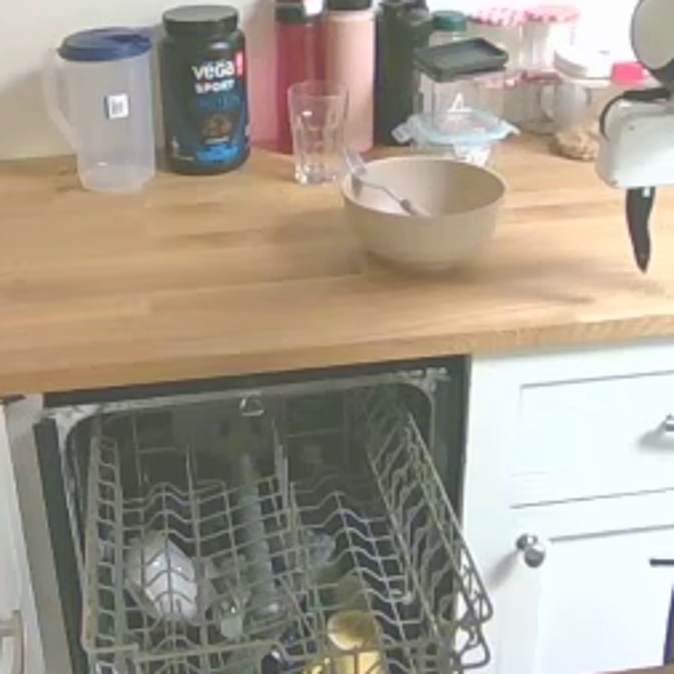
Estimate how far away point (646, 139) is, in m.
1.028
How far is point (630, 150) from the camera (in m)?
1.028
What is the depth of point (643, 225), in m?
1.066
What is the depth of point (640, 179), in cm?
104.0
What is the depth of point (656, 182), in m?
1.043
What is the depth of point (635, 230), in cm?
108.1
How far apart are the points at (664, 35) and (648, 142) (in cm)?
17.8
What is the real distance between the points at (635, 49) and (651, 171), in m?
0.172
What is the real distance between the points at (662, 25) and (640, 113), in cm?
16.2
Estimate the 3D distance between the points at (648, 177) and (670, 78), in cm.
17.3
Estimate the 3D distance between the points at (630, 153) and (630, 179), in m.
0.028
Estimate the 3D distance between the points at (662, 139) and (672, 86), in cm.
14.2
